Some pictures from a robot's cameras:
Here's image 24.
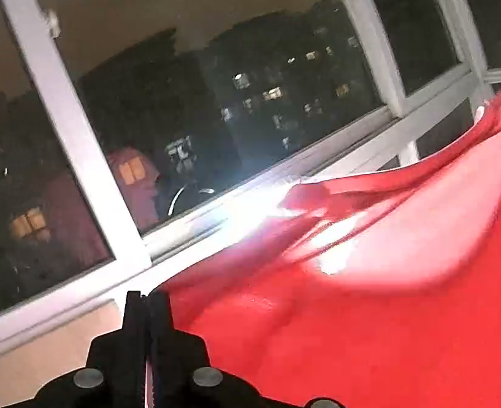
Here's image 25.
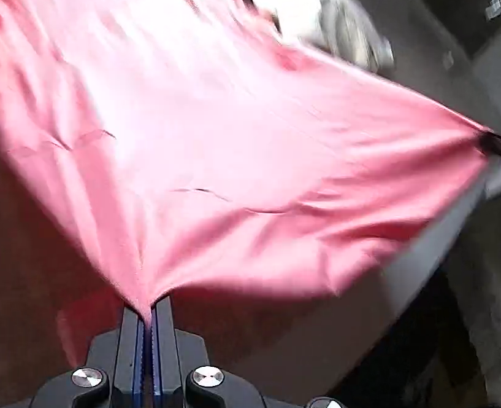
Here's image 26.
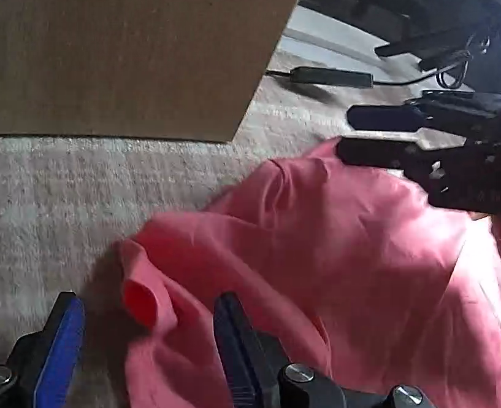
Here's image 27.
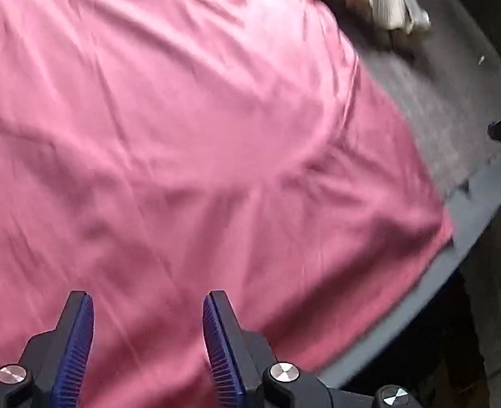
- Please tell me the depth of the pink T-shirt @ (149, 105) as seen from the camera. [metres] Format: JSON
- {"value_m": 0.231}
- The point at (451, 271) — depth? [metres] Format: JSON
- {"value_m": 0.348}
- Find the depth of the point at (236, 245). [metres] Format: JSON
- {"value_m": 0.229}
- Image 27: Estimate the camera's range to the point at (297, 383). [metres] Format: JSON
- {"value_m": 0.075}
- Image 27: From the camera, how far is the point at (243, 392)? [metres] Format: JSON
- {"value_m": 0.073}
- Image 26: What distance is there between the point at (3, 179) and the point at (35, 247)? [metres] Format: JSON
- {"value_m": 0.039}
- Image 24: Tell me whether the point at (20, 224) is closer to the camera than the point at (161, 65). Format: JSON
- {"value": true}
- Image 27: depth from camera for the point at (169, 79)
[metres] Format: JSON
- {"value_m": 0.247}
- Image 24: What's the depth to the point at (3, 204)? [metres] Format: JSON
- {"value_m": 0.459}
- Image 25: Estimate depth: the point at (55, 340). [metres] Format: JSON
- {"value_m": 0.246}
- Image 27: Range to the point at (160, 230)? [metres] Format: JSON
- {"value_m": 0.207}
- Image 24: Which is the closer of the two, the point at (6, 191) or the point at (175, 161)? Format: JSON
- {"value": "point at (6, 191)"}
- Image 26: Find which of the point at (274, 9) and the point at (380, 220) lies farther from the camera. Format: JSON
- {"value": "point at (380, 220)"}
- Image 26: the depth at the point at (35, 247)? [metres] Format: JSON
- {"value_m": 0.142}
